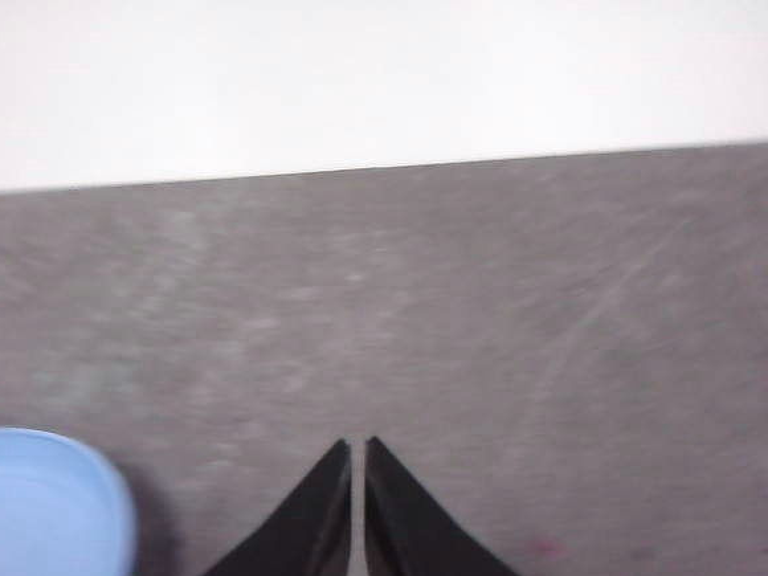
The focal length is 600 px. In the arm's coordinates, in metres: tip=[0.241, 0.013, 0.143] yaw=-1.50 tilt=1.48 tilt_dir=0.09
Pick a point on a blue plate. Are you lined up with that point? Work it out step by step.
Blue plate: pixel (31, 517)
Spot straight below the gripper: below the image
Gap right in the image ≈ -0.171 m
Gap up in the image ≈ 0.115 m
Image right, in the arm's axes = (cos(yaw), sin(yaw)) = (cos(-1.50), sin(-1.50)) = (0.071, -0.997)
Image up, in the arm's axes = (-sin(yaw), cos(yaw)) = (0.997, 0.071)
Move = gap right × image right + gap up × image up = -0.171 × (0.071, -0.997) + 0.115 × (0.997, 0.071) = (0.103, 0.179) m
Target = tip + move = (0.241, 0.013) + (0.103, 0.179) = (0.344, 0.192) m
Distance to move = √(0.103² + 0.179²) = 0.207 m
Lined up (within 0.02 m)? 0.207 ≥ 0.02, so no
